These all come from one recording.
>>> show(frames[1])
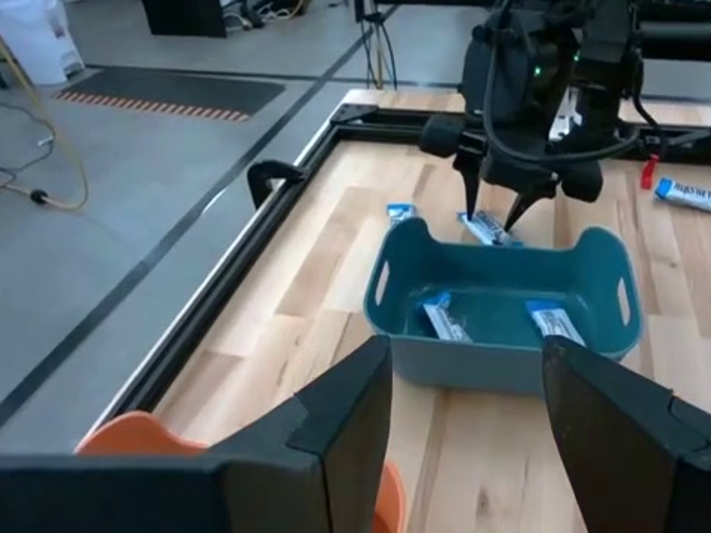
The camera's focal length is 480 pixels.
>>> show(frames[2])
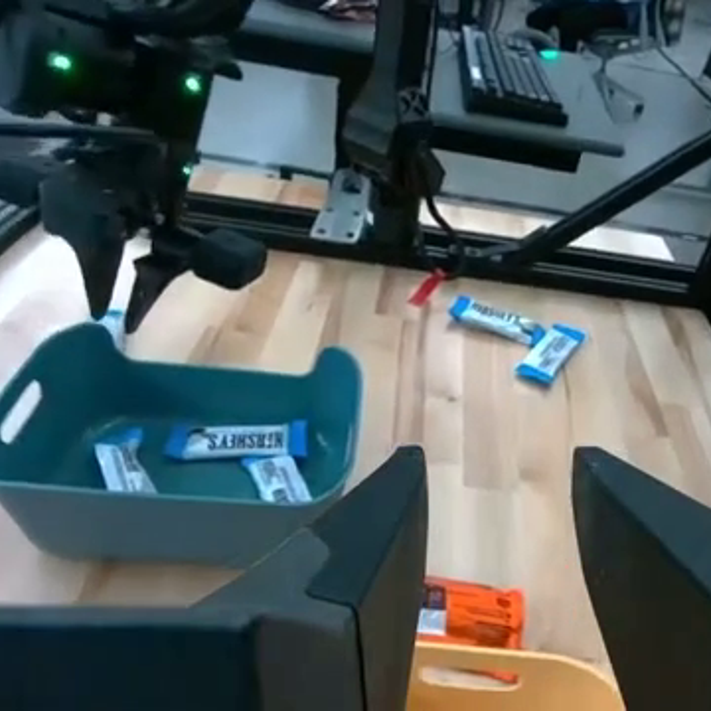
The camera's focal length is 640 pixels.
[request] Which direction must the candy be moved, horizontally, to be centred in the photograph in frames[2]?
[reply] right
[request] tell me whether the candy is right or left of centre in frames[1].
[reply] right
